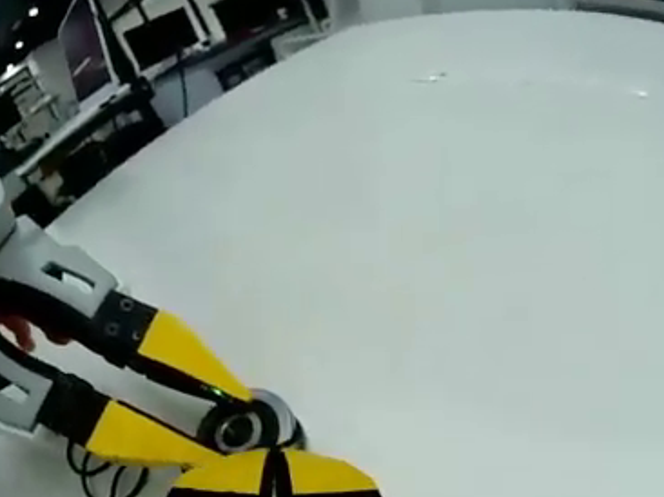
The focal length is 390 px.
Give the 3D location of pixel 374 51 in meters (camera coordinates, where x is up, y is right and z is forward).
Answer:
(0.342, 0.084, 0.607)

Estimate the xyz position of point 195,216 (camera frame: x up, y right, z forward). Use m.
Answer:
(0.029, -0.120, 0.323)

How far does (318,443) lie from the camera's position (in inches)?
5.51

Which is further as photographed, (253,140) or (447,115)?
(253,140)

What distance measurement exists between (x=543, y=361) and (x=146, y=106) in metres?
0.825

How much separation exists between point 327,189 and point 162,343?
0.186 metres

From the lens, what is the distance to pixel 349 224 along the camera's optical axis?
24.6 cm

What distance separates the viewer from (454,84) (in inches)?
15.12

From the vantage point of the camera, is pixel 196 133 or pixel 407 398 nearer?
pixel 407 398

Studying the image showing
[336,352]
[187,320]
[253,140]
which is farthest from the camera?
[253,140]

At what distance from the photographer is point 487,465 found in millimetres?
114

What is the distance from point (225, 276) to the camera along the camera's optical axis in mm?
242

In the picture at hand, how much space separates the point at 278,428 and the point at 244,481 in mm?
47

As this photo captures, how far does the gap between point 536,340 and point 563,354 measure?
0.014 m

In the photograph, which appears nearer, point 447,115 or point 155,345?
point 155,345

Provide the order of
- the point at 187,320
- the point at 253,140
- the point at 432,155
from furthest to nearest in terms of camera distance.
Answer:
the point at 253,140
the point at 432,155
the point at 187,320

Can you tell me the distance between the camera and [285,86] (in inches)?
23.06

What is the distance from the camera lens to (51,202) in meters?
2.858

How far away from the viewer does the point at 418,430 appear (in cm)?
13.3

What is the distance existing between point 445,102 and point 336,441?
326mm

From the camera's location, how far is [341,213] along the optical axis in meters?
0.257

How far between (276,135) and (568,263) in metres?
0.333

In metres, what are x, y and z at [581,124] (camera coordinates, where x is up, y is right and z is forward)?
(0.101, 0.210, 0.257)
